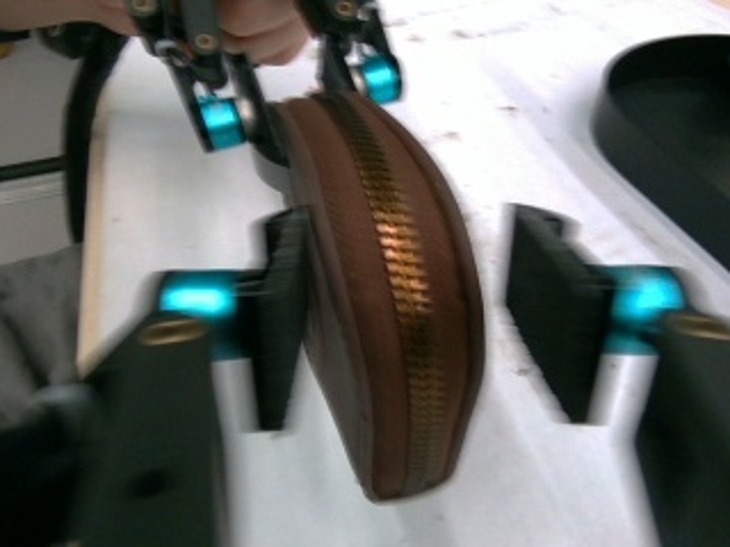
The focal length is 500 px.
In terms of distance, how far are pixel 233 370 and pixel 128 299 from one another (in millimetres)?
71

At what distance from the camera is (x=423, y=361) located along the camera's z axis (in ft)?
0.295

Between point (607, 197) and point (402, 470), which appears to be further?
point (607, 197)

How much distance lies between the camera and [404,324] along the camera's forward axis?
89 millimetres

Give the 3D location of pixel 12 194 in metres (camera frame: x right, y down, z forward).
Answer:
(-0.959, -0.214, 1.347)

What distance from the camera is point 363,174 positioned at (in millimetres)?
96

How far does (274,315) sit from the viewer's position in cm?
7.8

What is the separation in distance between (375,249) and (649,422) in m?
0.051

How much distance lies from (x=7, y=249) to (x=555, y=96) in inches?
52.33

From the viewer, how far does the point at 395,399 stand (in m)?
0.099

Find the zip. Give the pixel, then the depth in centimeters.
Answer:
[400,256], 9.0 centimeters

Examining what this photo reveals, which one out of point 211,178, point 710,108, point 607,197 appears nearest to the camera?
point 607,197

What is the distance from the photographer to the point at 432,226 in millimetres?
93

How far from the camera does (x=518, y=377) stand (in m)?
0.195

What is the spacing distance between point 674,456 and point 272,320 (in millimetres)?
59

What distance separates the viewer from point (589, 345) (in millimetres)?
82

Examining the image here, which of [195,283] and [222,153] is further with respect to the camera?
[222,153]

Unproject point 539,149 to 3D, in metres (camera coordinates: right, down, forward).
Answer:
(0.104, -0.074, 0.294)
